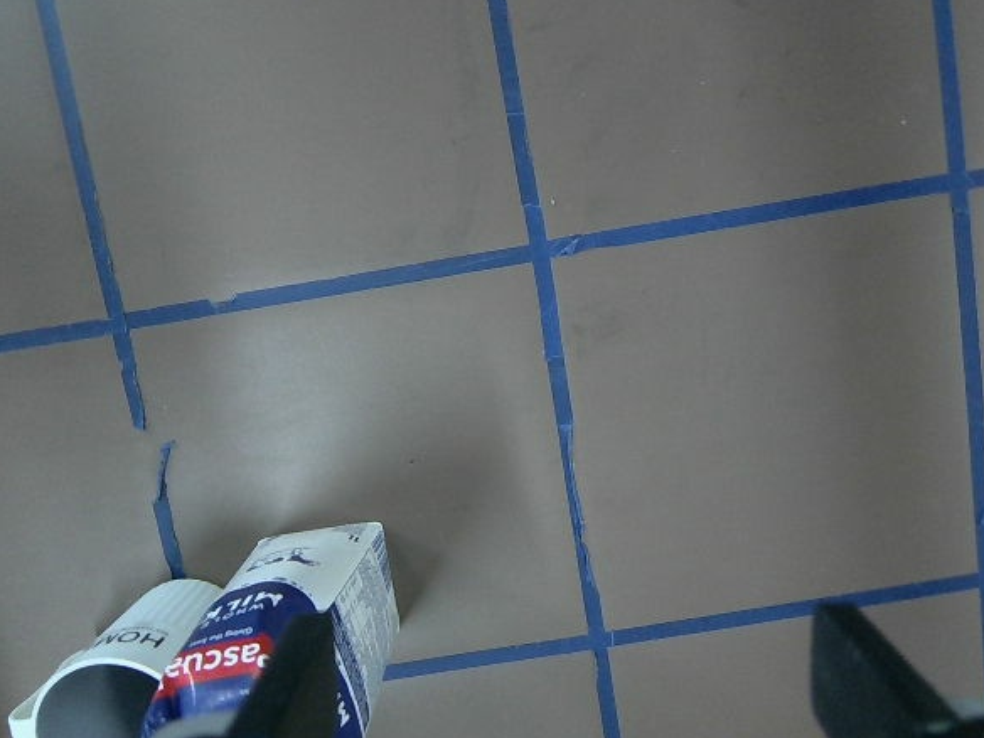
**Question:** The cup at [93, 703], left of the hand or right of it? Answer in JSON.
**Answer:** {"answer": "left"}

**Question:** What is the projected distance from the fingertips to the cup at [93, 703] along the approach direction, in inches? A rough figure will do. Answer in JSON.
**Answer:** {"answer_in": 10}

